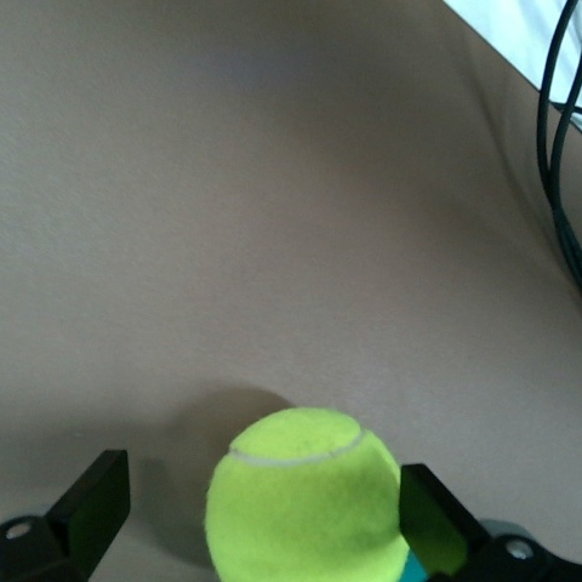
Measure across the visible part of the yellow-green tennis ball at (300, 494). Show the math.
Actual size: about 6.0 cm
Edges: (207, 494), (398, 494)
Apparent size = 398 - 207 = 191 px
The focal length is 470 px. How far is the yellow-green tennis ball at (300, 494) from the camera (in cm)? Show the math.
Depth = focal length * actual size / apparent size = 470 * 6.0 / 191 = 14.8 cm
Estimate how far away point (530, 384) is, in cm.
23.2
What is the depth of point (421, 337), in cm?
21.0
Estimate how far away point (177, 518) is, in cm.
16.7
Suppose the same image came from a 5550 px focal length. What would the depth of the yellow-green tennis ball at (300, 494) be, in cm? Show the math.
Depth = focal length * actual size / apparent size = 5550 * 6.0 / 191 = 174.3 cm
